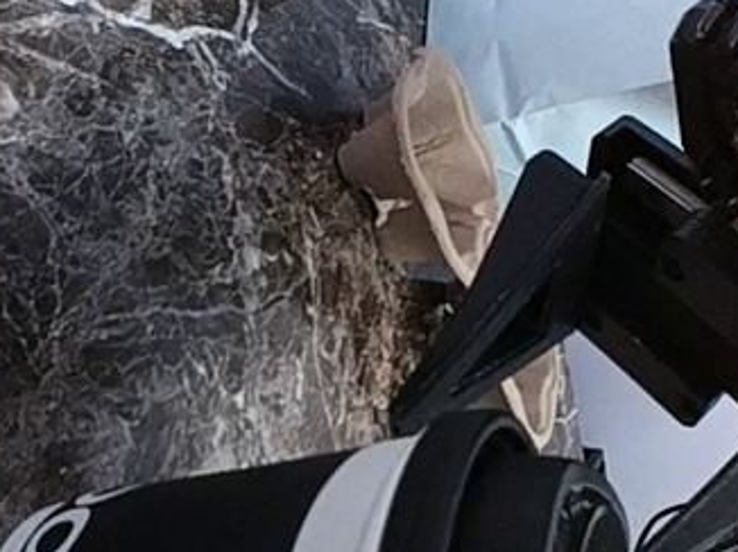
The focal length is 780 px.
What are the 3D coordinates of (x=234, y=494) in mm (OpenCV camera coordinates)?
(-24, 39, 133)

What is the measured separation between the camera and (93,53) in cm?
22.3

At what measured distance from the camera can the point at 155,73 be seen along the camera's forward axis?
0.247 m

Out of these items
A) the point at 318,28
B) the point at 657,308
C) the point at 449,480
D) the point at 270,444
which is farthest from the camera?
the point at 318,28

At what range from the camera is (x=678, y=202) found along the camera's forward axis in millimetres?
192

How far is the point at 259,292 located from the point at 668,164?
0.147m

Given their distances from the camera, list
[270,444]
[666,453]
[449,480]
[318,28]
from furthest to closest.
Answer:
[666,453], [318,28], [270,444], [449,480]

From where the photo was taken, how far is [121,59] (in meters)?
0.233

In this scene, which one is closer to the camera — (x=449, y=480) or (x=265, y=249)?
(x=449, y=480)

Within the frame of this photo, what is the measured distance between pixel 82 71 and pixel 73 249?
5.7 centimetres

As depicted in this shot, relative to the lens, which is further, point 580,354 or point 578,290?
point 580,354

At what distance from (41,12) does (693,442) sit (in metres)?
0.676

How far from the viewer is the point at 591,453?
0.736m

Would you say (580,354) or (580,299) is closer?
(580,299)

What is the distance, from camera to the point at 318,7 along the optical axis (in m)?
0.363

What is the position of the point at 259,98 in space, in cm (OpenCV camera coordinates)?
(-4.2, -7.1, 30.0)

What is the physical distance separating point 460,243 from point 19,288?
0.231 metres

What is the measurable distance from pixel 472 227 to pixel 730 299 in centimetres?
20.8

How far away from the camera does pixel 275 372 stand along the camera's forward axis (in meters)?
0.275

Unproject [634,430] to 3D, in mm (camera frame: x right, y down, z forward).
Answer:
(260, 144, 714)

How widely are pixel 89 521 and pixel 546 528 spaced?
95 mm

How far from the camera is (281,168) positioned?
305 mm

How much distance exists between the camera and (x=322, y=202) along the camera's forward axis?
0.329 m
